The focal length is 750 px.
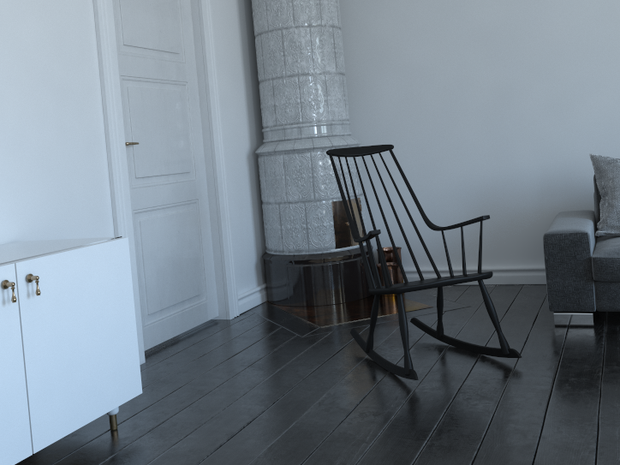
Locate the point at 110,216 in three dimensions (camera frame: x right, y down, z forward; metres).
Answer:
(-0.99, -0.08, 3.71)

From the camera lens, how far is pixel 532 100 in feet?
16.2

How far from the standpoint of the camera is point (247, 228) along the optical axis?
16.7ft

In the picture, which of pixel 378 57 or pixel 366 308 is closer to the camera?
pixel 366 308

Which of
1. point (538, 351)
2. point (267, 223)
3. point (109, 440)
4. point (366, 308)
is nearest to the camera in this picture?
point (109, 440)

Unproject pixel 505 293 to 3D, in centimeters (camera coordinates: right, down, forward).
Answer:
(124, 38, 487)

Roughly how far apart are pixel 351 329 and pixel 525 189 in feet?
5.37

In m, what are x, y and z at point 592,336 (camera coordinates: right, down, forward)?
(1.34, 0.49, 3.71)

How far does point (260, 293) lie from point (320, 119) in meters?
1.25

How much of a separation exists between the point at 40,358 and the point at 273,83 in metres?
2.90

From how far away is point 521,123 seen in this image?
4.98m

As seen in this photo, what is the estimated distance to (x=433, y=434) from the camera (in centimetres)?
266

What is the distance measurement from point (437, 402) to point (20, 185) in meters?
1.92

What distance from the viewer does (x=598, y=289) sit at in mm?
3846

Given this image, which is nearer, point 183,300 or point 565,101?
point 183,300

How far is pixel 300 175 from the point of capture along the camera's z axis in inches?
192

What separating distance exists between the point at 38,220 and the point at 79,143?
455mm

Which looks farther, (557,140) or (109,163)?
(557,140)

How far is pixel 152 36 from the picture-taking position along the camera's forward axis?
4.18 m

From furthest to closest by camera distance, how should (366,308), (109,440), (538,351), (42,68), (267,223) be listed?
1. (267,223)
2. (366,308)
3. (538,351)
4. (42,68)
5. (109,440)

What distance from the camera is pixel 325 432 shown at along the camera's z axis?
277 cm

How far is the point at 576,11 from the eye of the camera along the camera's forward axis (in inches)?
187

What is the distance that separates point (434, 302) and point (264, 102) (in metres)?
1.72
